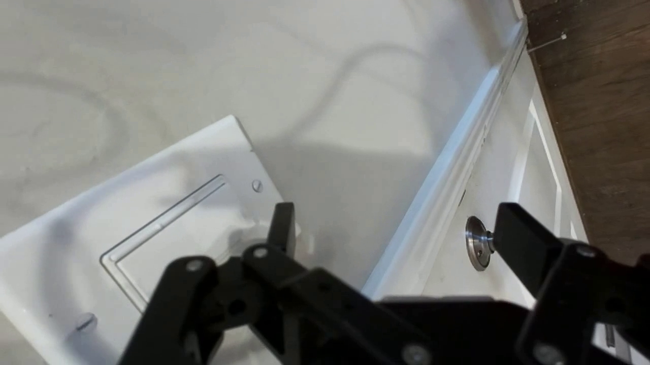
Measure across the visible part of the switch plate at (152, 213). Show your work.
Actual size ≈ 12.3 cm
Opposite edges: (14, 324), (273, 183)
Size in the image = √((273 - 14)² + (324 - 183)²) = 295 px
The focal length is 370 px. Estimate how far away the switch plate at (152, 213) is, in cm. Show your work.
Depth = focal length · actual size / size in the image = 370 · 12.3 / 295 = 15.4 cm
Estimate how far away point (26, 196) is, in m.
0.13
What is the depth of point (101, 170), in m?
0.15
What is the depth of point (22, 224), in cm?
12.7
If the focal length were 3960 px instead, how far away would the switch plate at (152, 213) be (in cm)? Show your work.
Depth = focal length · actual size / size in the image = 3960 · 12.3 / 295 = 165.1 cm
